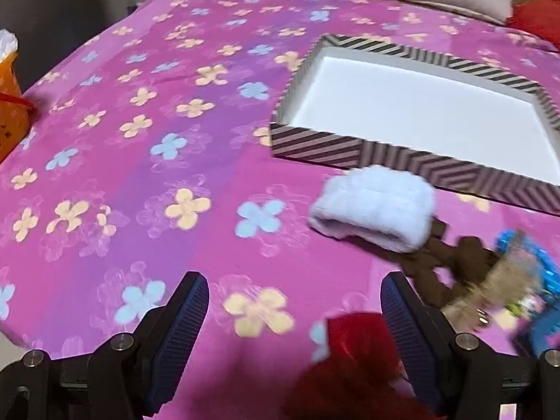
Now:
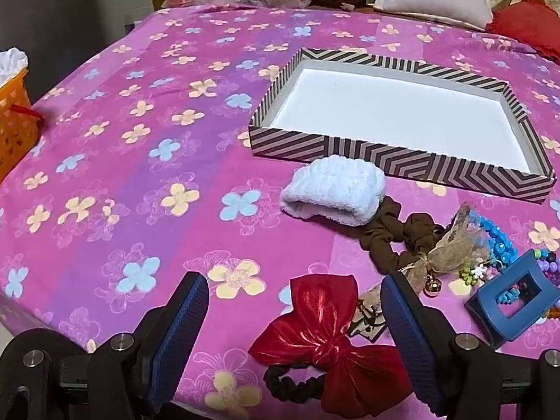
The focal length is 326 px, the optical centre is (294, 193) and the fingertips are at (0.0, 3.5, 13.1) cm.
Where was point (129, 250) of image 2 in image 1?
[128, 270]
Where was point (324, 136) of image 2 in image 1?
[359, 140]
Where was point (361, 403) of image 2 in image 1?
out of view
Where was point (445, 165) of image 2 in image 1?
[492, 178]
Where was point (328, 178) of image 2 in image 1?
[373, 195]
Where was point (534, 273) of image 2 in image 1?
out of view
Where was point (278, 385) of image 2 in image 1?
out of view
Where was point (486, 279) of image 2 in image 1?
[534, 310]
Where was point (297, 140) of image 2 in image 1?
[327, 143]
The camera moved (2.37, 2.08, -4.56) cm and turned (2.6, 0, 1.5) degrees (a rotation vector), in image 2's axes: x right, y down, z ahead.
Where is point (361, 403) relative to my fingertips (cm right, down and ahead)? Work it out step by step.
Match in image 1: out of view, so can't triangulate
Depth: about 14.7 cm
Right of the camera: about 3.6 cm
Down from the camera: about 11.4 cm
Offset = (right, down, depth) - fingertips = (3.6, 11.4, 14.7) - (0.0, 3.5, 13.1) = (3.6, 7.9, 1.6) cm
Would the fingertips close on that exact spot? no
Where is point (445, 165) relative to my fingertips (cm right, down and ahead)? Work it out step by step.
Match in image 1: (492, 178)
Lens distortion: too large to triangulate
Depth: about 28.5 cm
Right of the camera: about 14.3 cm
Down from the camera: about -2.6 cm
Offset = (right, down, depth) - fingertips = (14.3, -2.6, 28.5) - (0.0, 3.5, 13.1) = (14.3, -6.1, 15.4) cm
Would the fingertips close on that exact spot? no
